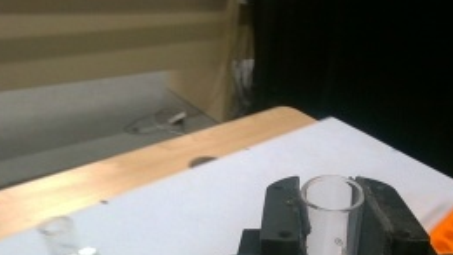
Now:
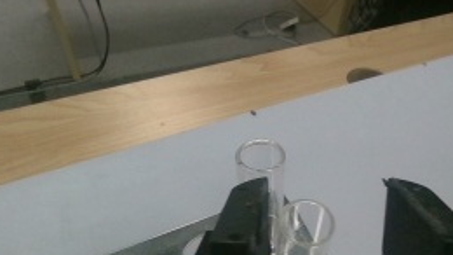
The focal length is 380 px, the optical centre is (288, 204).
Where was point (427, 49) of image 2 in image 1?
[256, 136]
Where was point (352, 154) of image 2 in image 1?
[183, 221]
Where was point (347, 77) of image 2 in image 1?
[188, 165]
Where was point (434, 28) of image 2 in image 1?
[263, 120]
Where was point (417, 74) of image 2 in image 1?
[241, 156]
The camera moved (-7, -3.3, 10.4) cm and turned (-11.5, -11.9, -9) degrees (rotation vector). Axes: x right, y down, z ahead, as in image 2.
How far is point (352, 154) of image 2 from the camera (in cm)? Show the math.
In image 1: (183, 221)
Lens distortion: small
Without the rotation = (183, 221) rotated by (11.5, 11.9, 9) degrees = (268, 135)
Shift in x = 268 - 352 = -84 px
Pixels from centre = 268 - 288 = -20 px
Depth = (focal length * move right - pixels from centre * move ahead) / shift = (380 * (-7) - (-20) * 10.4) / (-84) = (-2660 - (-208)) / (-84) = -2452 / (-84) = 29.2 cm
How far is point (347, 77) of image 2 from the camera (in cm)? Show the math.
In image 1: (188, 165)
Lens distortion: small
Without the rotation = (188, 165) rotated by (11.5, 11.9, 9) degrees = (280, 78)
Shift in x = 280 - 347 = -67 px
Pixels from centre = 280 - 288 = -8 px
Depth = (focal length * move right - pixels from centre * move ahead) / shift = (380 * (-7) - (-8) * 10.4) / (-67) = (-2660 - (-83.2)) / (-67) = -2576.8 / (-67) = 38.5 cm
